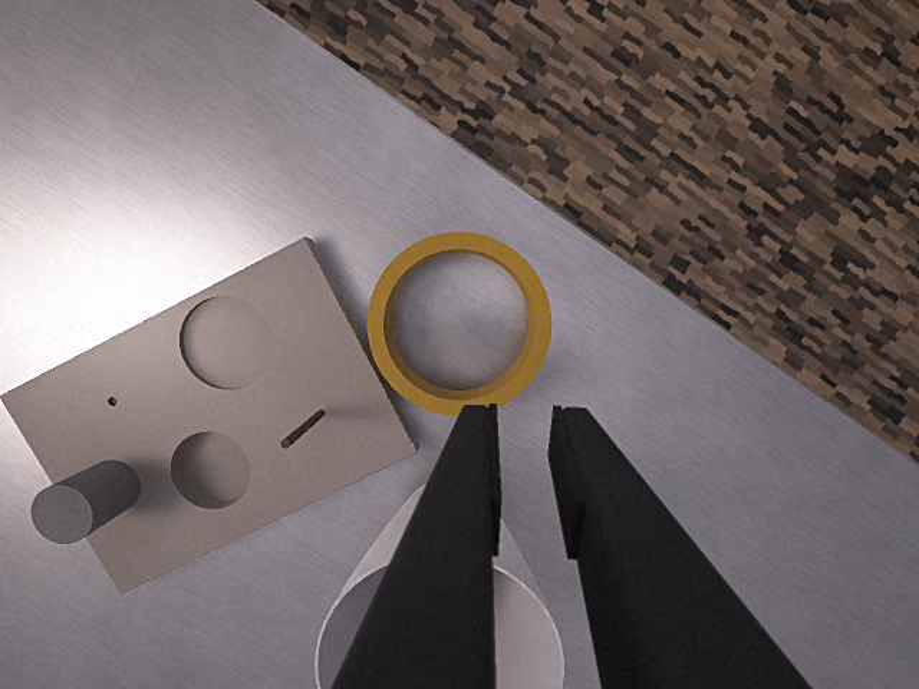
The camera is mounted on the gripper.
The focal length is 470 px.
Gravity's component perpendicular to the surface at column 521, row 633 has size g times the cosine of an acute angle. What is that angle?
81 deg
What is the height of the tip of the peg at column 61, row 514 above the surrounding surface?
1.3 inches
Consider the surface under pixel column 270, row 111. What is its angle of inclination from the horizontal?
0 deg
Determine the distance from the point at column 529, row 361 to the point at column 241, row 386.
6.1 inches
